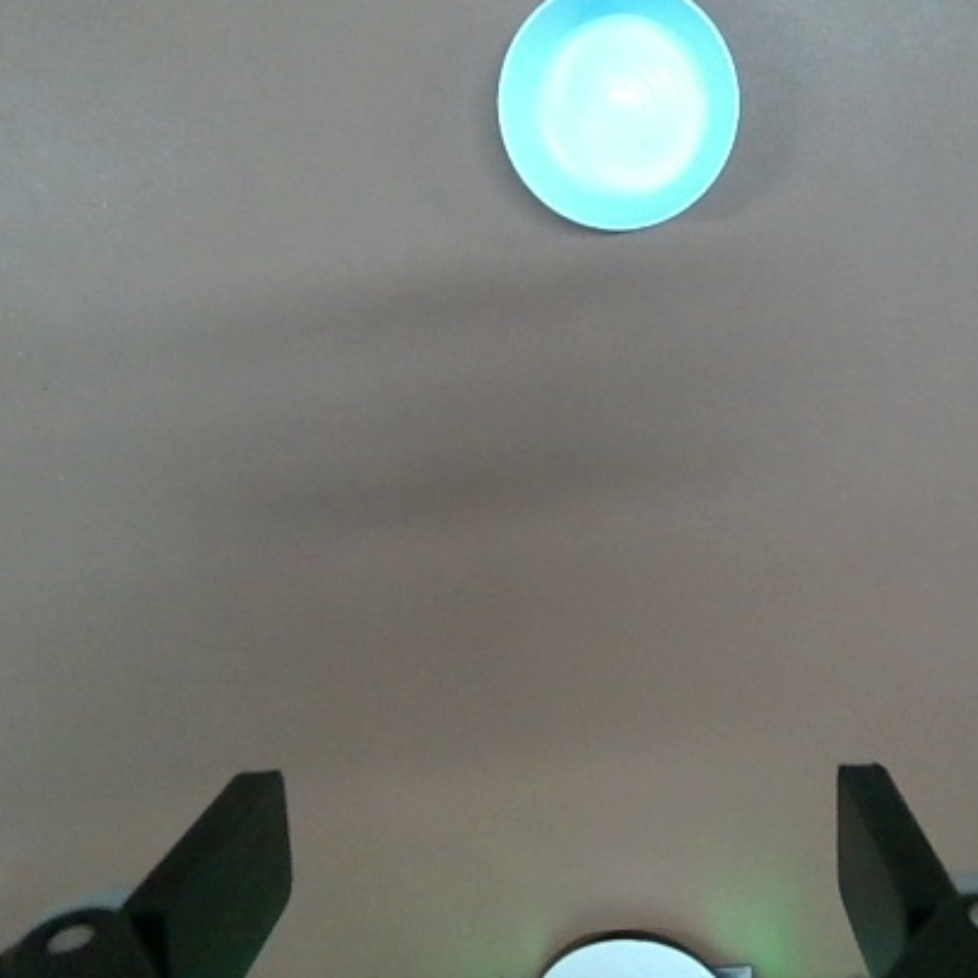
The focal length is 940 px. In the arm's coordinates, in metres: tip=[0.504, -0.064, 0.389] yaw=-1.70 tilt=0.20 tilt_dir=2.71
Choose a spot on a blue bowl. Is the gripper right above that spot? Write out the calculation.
Blue bowl: pixel (615, 99)
Where the gripper would land: (641, 336)
Gap right in the picture ≈ -0.014 m
Gap up in the picture ≈ 0.129 m
Picture right, in the arm's axes = (cos(yaw), sin(yaw)) = (cos(-1.70), sin(-1.70)) = (-0.129, -0.992)
Picture up, in the arm's axes = (-sin(yaw), cos(yaw)) = (0.992, -0.129)
Move = gap right · picture right + gap up · picture up = -0.014 · (-0.129, -0.992) + 0.129 · (0.992, -0.129) = (0.130, -0.003) m
Goal = tip + move = (0.504, -0.064) + (0.130, -0.003) = (0.634, -0.067) m
Distance to move = √(0.130² + (-0.003)²) = 0.130 m
Lined up (within 0.02 m)? 0.130 ≥ 0.02, so no
